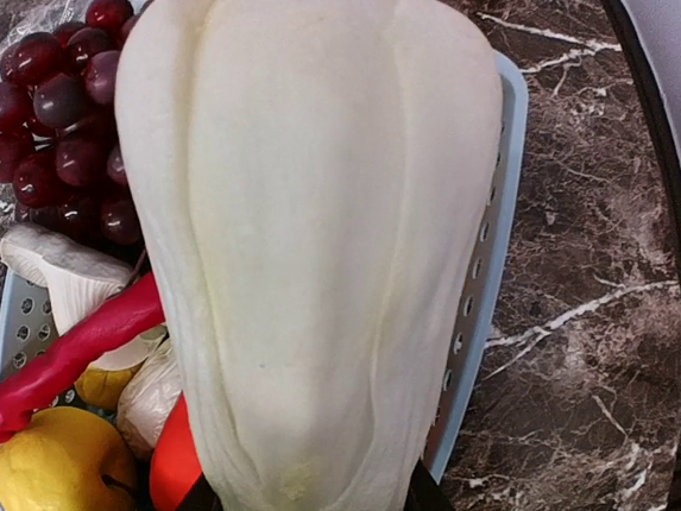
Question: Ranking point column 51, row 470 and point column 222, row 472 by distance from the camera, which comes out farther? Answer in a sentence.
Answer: Of point column 51, row 470 and point column 222, row 472, the one sitting further away is point column 51, row 470.

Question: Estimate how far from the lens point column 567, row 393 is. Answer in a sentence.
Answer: Along the camera's viewing axis, point column 567, row 393 is 212 mm out.

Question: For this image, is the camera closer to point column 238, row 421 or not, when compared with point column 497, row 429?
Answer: Yep.

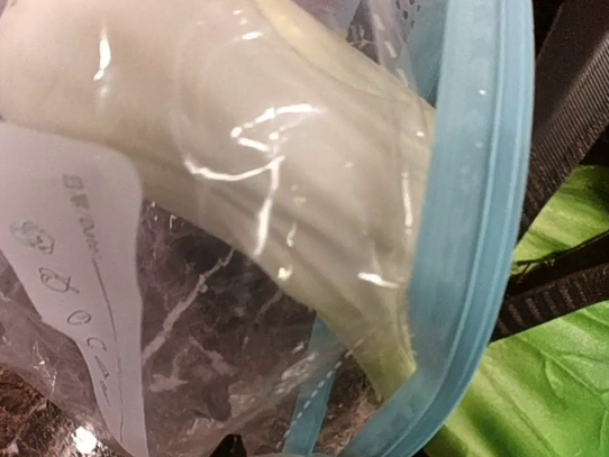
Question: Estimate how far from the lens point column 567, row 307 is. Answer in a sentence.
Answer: Along the camera's viewing axis, point column 567, row 307 is 64 mm out.

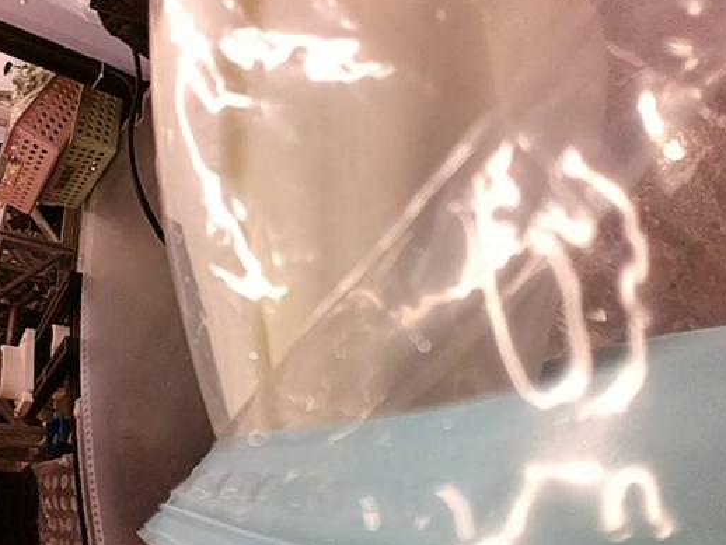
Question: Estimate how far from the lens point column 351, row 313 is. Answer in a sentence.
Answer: Along the camera's viewing axis, point column 351, row 313 is 245 mm out.

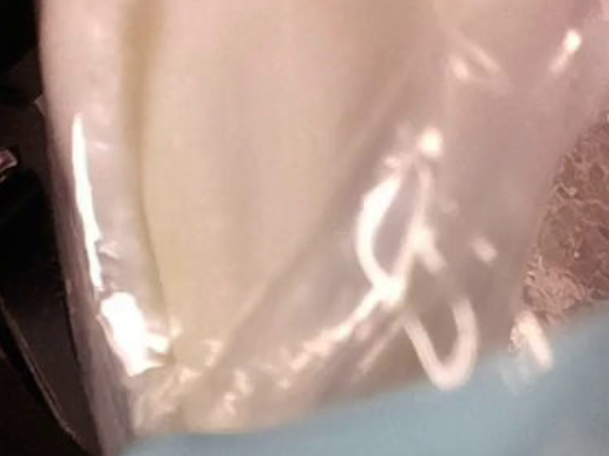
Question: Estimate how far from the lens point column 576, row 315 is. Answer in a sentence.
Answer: Along the camera's viewing axis, point column 576, row 315 is 161 mm out.

